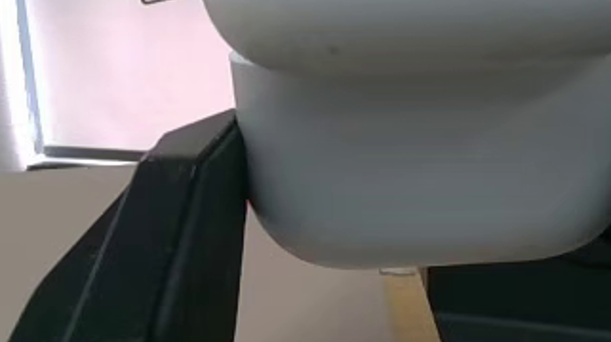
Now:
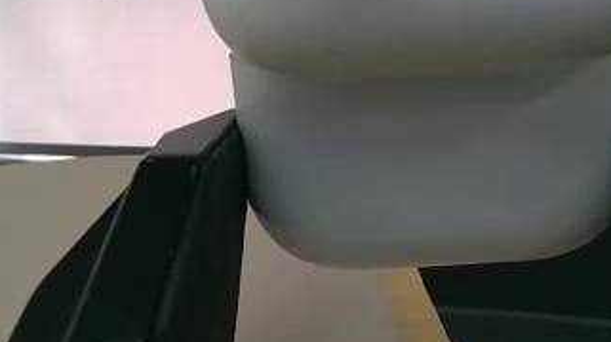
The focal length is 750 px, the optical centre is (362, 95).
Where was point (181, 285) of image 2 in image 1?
on the gripper
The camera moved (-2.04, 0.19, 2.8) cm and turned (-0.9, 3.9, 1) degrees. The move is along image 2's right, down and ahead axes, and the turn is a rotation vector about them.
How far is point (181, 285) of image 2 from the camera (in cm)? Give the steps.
Match in image 1: it moves with the camera, so can't triangulate
Estimated depth: about 6.5 cm
